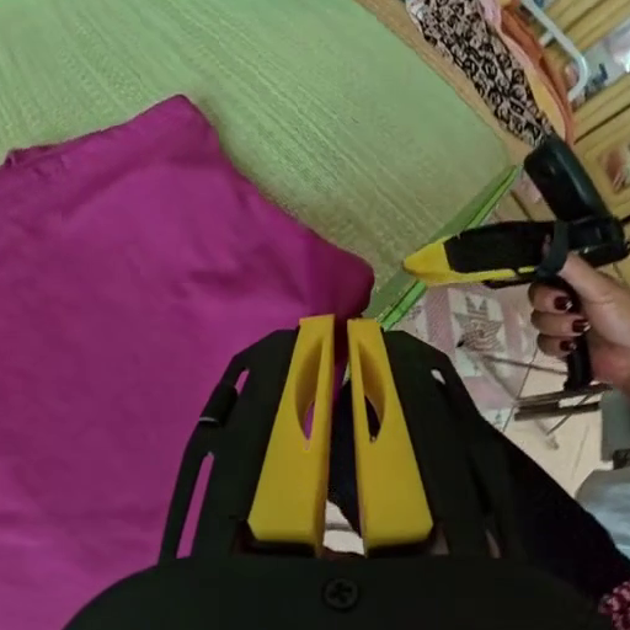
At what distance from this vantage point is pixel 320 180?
432 mm

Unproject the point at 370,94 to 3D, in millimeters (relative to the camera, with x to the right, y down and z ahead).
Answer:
(97, -414, 569)

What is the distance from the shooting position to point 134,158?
0.318 m

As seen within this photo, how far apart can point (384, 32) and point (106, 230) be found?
34.73 inches

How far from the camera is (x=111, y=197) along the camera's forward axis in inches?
11.87

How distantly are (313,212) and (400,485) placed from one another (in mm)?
376

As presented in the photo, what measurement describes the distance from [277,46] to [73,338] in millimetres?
583

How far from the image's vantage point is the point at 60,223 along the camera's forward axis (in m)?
0.275

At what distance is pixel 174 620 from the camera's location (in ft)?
0.132

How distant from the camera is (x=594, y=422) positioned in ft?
5.684

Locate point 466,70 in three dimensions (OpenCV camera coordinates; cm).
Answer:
(43.3, -73.5, 82.0)

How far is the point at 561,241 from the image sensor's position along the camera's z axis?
187 mm

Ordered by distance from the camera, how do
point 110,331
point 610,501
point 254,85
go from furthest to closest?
point 610,501 > point 254,85 > point 110,331

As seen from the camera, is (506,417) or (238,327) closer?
(238,327)

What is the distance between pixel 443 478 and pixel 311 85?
0.606 metres

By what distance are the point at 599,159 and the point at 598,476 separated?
1.548 metres

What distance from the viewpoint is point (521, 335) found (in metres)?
1.605

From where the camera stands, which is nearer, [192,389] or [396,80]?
[192,389]

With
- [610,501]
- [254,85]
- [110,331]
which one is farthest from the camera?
[610,501]

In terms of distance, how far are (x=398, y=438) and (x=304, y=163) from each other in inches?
16.63

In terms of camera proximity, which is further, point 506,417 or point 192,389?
point 506,417

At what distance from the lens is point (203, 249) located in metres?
0.323

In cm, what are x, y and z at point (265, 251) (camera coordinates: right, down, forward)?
(-5.0, -6.3, 34.2)
